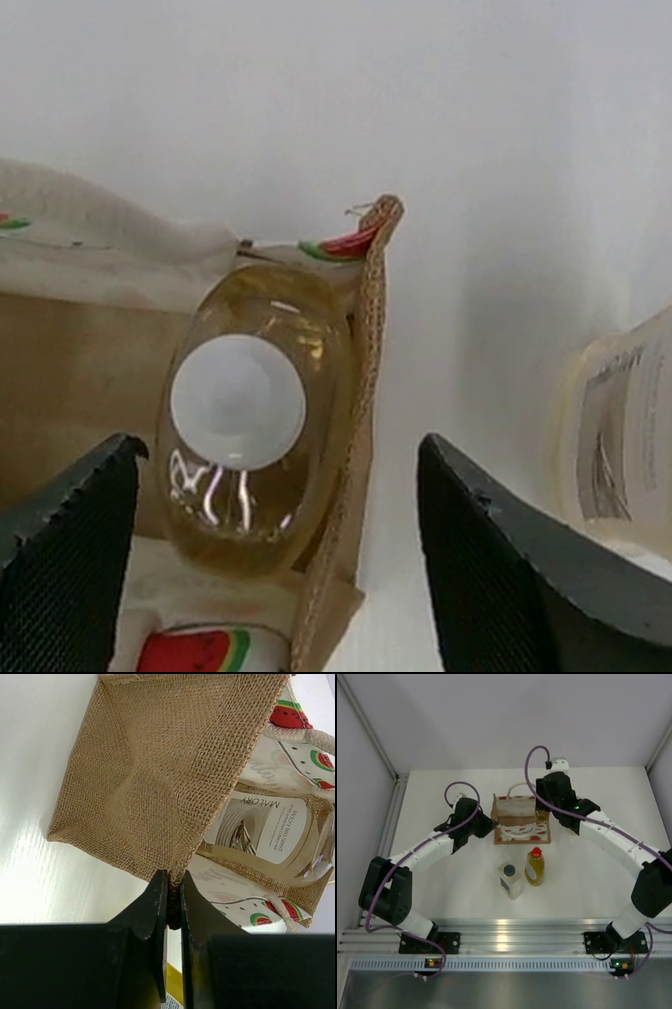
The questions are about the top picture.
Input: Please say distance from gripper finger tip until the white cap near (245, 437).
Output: 3.1 cm
